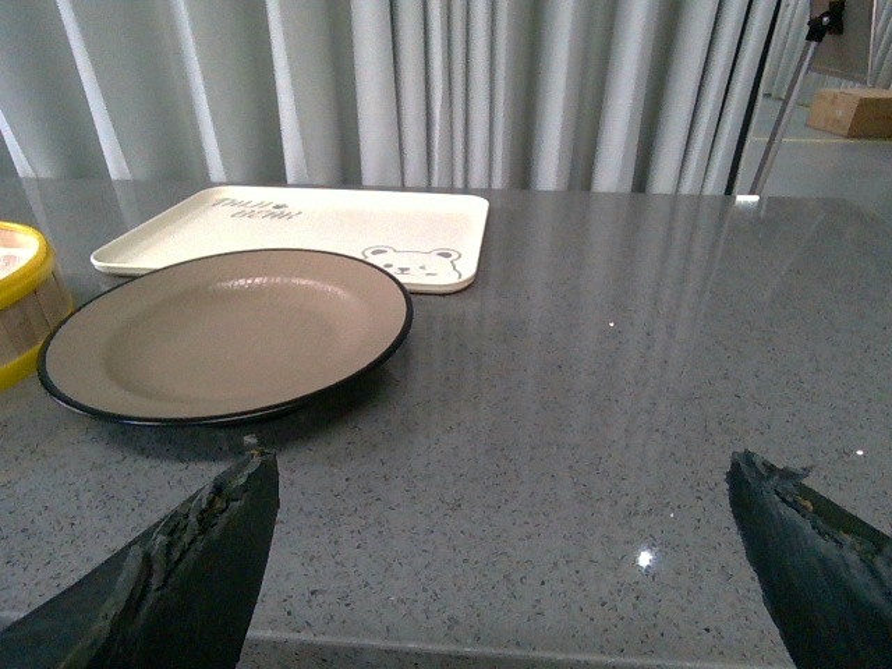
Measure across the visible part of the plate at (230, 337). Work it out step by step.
True size ~ 21.5 cm
Edges: (40, 372), (410, 305)
Apparent size = sqrt((410 - 40)**2 + (372 - 305)**2) = 376 px
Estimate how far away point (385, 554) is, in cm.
25.7
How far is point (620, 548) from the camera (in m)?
0.26
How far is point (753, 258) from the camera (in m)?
0.57
